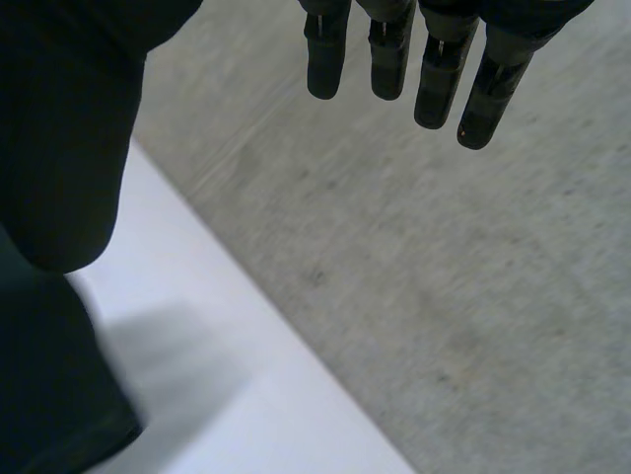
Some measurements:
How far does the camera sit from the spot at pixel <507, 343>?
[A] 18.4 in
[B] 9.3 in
A
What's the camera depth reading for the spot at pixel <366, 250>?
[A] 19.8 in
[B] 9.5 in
A
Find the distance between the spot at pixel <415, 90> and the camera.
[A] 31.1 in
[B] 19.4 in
B
